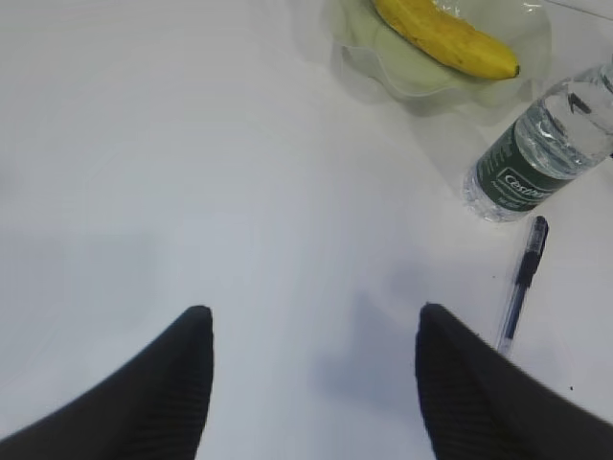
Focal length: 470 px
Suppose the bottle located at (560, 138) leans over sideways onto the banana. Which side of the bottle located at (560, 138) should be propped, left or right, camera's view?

left

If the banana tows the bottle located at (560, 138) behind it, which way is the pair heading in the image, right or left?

left

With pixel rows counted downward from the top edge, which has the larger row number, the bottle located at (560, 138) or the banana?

the bottle

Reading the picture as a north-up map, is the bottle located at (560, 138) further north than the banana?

no

